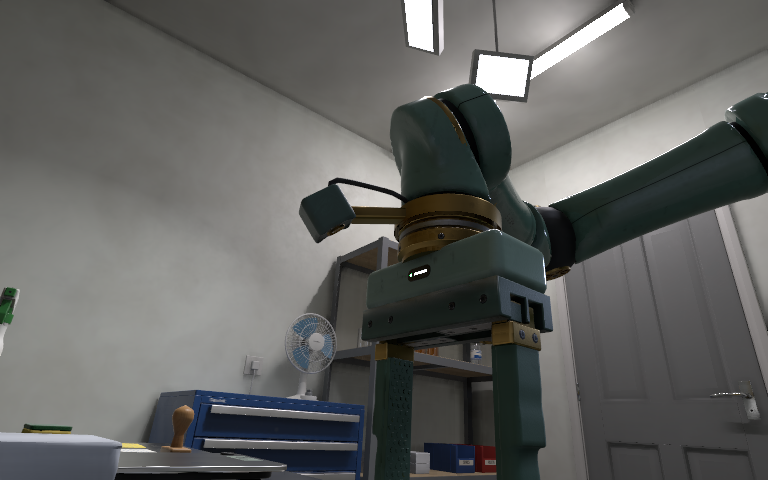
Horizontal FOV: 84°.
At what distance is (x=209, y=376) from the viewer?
185.4cm

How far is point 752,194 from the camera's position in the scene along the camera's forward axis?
1.439 ft

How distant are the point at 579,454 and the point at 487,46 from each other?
2.121 m

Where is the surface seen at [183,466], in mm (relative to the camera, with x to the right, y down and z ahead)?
(-194, 219, 413)

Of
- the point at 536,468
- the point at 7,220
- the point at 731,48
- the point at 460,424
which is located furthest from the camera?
the point at 460,424

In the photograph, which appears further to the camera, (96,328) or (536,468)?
(96,328)

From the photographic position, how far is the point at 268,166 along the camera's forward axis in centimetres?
234.5

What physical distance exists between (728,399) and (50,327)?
2.707 meters

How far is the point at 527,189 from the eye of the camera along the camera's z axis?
116.78 inches

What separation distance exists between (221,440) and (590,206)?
132.3 centimetres

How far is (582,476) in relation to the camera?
2.138 meters

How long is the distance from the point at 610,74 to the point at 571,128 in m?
0.451

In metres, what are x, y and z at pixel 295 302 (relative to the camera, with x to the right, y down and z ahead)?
(-0.459, 0.324, 2.217)

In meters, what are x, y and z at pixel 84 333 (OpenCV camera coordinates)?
(-1.135, 0.354, 1.618)

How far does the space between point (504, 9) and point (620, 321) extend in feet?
5.428

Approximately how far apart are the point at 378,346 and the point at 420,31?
1428 mm

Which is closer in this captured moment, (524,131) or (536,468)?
(536,468)

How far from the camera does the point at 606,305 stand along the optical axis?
2313 mm

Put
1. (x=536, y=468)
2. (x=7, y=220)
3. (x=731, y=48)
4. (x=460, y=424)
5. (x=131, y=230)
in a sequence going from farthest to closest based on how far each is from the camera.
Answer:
(x=460, y=424) > (x=731, y=48) > (x=131, y=230) > (x=7, y=220) > (x=536, y=468)

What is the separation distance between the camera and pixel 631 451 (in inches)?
79.73

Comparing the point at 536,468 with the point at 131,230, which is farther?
the point at 131,230

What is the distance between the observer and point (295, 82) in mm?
2447

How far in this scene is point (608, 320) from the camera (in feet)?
7.484
